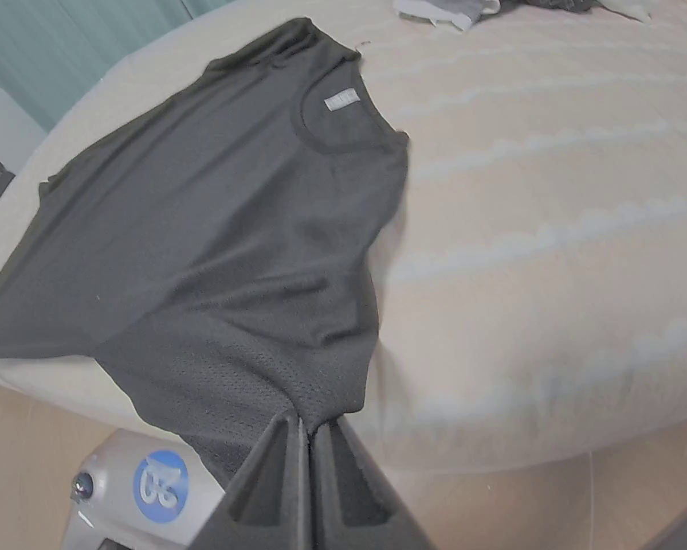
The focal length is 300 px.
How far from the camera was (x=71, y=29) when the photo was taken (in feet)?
3.114

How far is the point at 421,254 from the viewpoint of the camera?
0.170 meters

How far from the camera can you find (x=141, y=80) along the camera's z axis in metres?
0.573

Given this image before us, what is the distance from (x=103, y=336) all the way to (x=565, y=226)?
328 millimetres

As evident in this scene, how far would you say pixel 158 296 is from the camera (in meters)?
0.185

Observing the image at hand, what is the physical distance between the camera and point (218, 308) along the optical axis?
0.553ft

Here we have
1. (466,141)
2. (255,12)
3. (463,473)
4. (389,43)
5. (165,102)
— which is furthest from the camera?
(255,12)

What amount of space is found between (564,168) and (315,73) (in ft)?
0.881

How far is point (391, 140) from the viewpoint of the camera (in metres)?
0.212

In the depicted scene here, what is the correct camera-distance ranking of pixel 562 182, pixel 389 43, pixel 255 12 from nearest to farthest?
pixel 562 182
pixel 389 43
pixel 255 12

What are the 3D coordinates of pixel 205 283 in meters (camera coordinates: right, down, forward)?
(-0.090, 0.006, 0.182)

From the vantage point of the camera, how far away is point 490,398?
13.1cm

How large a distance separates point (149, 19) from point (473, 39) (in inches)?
69.82

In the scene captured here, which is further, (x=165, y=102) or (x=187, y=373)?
(x=165, y=102)

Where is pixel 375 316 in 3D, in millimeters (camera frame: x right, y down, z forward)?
(17, 21, 152)

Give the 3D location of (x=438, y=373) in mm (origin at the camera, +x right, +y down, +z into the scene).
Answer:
(46, 47, 140)

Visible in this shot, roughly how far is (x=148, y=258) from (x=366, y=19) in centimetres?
46.0

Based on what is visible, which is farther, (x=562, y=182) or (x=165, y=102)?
(x=165, y=102)

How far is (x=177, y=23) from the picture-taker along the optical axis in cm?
109.8

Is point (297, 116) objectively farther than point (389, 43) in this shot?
No

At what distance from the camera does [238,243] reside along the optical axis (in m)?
0.195

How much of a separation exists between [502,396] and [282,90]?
34.1cm

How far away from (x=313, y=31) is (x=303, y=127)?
241 mm
